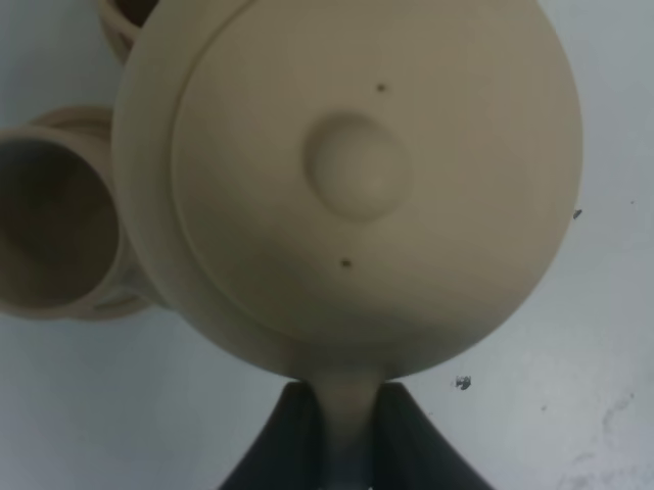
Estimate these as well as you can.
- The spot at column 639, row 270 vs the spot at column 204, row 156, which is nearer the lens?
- The spot at column 204, row 156
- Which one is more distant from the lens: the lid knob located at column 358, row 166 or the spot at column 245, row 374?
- The spot at column 245, row 374
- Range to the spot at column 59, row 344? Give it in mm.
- 221 mm
